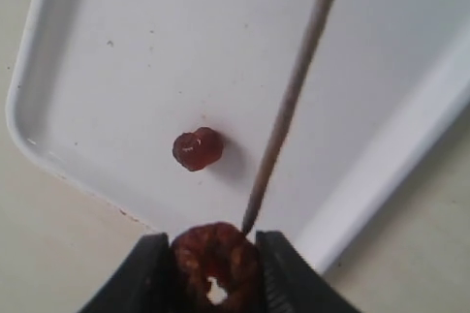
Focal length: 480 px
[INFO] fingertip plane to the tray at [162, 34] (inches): 5
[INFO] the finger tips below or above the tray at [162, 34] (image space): below
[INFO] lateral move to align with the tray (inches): left by 1
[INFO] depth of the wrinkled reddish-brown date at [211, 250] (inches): 4
